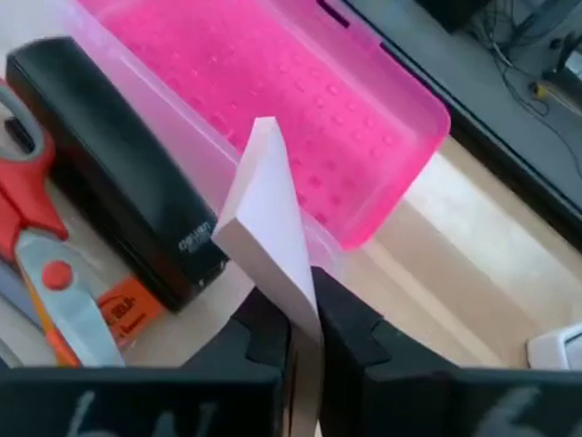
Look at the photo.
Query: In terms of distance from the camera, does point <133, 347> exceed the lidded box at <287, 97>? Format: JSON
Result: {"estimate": false}
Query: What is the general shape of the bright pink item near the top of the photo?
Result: Rectangular with rounded corners
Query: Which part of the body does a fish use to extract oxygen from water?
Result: A fish uses its gills to extract oxygen from water.
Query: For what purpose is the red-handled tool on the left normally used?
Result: It is a pair of scissors, normally used for cutting materials such as paper.
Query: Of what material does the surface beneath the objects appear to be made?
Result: The surface appears to be made of light-coloured wood.
